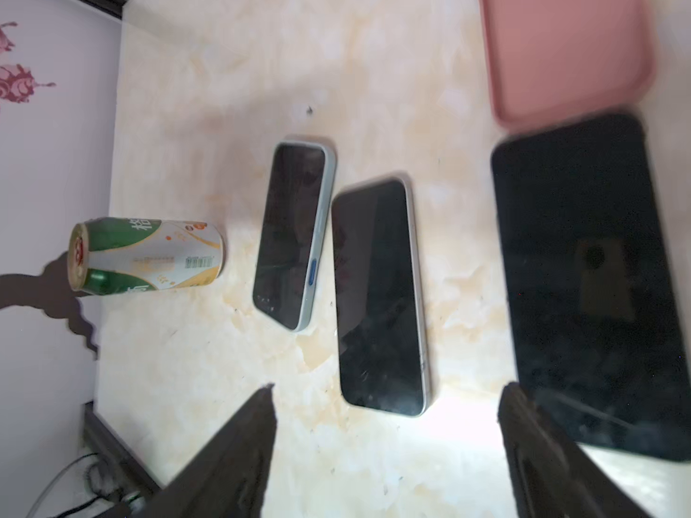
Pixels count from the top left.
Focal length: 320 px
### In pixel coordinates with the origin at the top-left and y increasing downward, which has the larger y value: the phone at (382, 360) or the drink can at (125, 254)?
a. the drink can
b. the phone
b

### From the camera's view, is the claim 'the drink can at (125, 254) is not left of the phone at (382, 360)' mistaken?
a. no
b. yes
b

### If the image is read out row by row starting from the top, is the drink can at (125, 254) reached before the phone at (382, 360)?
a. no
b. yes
b

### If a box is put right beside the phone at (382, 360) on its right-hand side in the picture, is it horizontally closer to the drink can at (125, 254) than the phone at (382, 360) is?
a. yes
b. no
b

